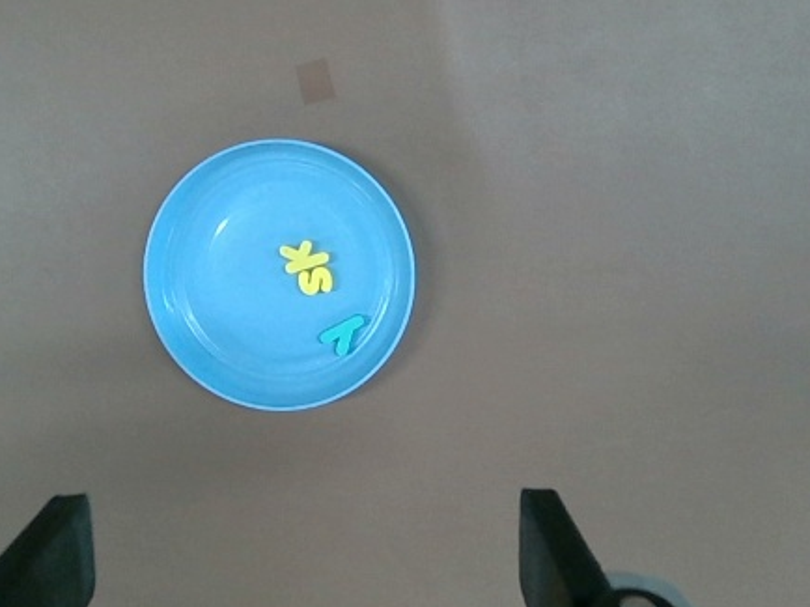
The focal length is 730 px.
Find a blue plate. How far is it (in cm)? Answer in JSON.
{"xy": [260, 340], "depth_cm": 54.7}
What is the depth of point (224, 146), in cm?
54.7
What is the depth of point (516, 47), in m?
0.527
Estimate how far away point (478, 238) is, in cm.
53.7
